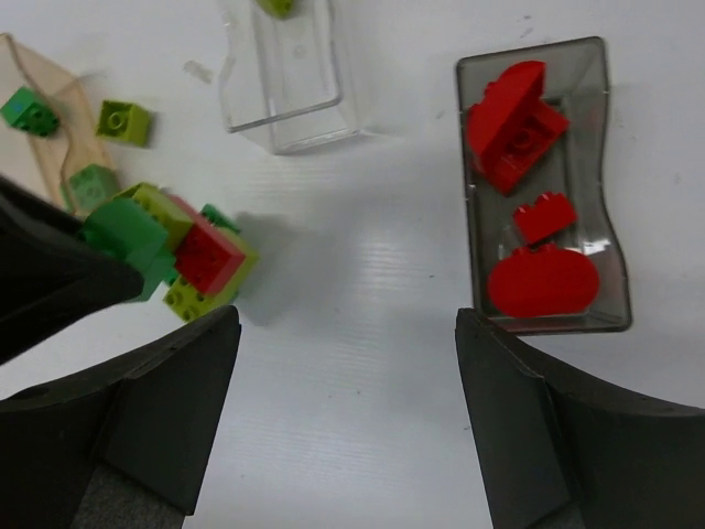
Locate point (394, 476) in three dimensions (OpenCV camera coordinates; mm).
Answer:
(23, 154, 307)

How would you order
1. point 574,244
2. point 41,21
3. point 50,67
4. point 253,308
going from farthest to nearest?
point 41,21 > point 50,67 > point 253,308 > point 574,244

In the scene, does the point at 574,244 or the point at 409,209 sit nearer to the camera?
the point at 574,244

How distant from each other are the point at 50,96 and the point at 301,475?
375mm

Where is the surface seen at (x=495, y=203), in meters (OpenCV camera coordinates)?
(0.092, -0.040, 0.300)

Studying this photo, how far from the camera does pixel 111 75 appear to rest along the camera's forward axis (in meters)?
0.38

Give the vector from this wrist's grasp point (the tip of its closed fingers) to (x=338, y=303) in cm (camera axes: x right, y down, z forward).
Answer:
(-1.2, 1.2, 17.3)

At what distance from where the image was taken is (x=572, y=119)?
28.6 cm

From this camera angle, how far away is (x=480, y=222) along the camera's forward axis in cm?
30.1

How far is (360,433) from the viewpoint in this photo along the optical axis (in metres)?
0.31

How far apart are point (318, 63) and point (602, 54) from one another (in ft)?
0.65

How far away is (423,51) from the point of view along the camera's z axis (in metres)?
0.32

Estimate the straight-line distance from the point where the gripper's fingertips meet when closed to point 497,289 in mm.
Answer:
144

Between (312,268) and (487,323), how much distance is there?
21.5cm

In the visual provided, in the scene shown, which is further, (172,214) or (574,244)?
(574,244)

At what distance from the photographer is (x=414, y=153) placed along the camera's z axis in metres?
0.31

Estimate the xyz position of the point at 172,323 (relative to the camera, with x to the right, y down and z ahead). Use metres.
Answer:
(-0.155, 0.051, 0.351)

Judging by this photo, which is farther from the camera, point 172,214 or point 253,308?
point 253,308

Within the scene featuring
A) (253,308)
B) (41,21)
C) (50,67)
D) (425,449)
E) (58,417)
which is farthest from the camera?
(41,21)

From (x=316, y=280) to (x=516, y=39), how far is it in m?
0.22

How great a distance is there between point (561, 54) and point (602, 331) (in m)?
0.15

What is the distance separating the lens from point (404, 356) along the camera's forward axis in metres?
0.31

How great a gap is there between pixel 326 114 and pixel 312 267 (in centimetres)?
11.8

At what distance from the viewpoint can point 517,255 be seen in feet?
0.86

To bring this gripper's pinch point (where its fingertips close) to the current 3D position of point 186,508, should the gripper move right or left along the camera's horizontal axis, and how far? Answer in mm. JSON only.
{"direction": "left", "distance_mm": 39}

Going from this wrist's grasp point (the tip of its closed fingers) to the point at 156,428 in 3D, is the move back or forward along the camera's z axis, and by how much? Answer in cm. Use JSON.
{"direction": "back", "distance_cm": 5.6}

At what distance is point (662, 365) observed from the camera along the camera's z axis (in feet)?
0.90
